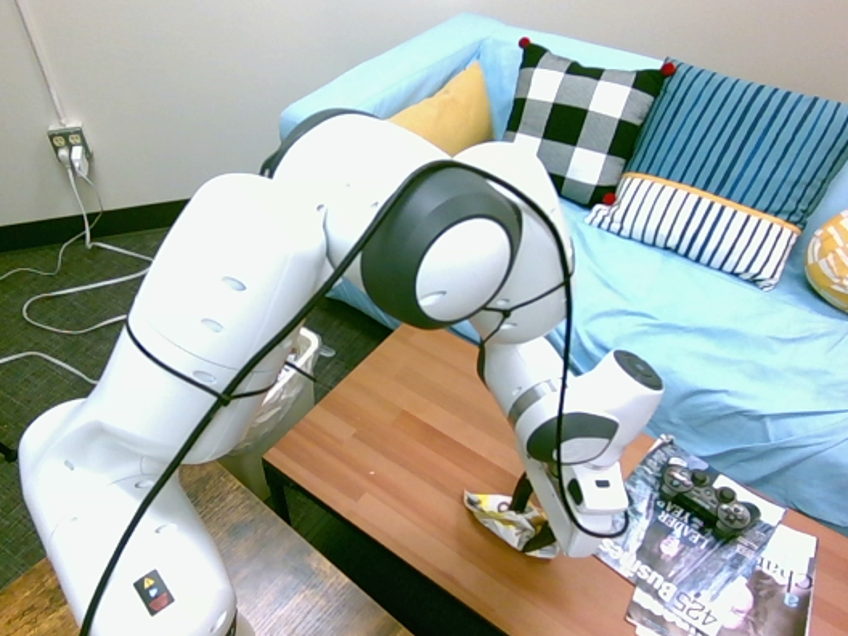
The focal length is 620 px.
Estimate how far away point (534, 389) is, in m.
0.70
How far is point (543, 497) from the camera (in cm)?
85.2
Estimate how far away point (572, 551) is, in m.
0.78
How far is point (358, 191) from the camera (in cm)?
38.5
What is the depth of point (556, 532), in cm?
81.8
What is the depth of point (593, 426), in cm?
68.0
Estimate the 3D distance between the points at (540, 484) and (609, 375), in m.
0.23
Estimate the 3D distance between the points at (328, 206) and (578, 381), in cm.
42.0
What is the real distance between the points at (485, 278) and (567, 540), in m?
0.54
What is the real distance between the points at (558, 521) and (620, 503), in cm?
9.1
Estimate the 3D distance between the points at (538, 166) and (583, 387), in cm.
32.2
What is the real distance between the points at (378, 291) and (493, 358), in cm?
40.9
